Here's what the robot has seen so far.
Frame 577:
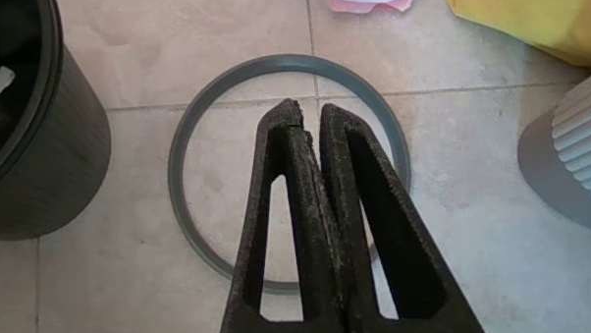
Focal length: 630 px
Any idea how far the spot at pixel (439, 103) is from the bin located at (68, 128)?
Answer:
0.399 m
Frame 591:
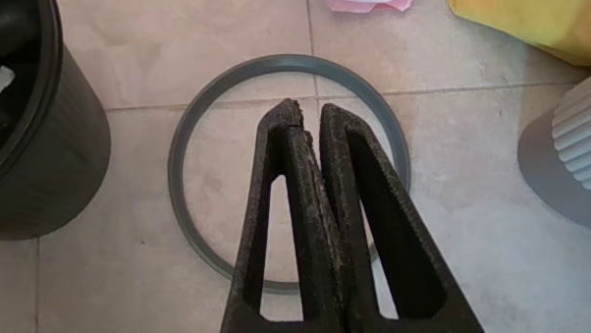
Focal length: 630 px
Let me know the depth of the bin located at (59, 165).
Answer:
0.502 m
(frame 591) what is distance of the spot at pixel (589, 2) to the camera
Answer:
0.572 m
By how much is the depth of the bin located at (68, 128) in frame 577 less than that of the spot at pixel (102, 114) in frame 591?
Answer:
0.150 m
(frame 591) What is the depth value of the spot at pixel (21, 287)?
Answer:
0.635 m
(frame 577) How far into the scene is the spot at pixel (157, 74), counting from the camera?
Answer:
0.682 m
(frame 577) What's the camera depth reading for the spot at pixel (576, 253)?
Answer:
0.698 m
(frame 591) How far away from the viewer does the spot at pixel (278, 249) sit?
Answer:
0.663 m
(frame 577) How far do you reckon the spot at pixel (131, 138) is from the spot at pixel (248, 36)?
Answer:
0.171 m
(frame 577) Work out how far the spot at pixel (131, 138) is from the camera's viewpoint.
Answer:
0.668 m
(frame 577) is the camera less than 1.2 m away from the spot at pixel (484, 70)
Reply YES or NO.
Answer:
YES
